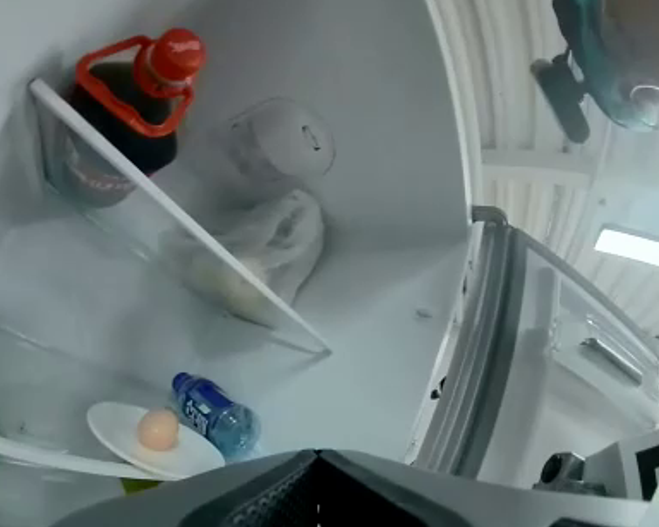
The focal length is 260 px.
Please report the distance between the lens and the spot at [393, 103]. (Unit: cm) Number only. 26.5
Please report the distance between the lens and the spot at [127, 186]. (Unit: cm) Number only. 21.3
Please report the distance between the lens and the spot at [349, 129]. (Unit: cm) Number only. 30.9
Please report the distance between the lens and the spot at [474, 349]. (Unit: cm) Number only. 27.9
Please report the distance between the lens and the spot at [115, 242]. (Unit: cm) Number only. 34.4
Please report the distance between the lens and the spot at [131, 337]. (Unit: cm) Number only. 35.7
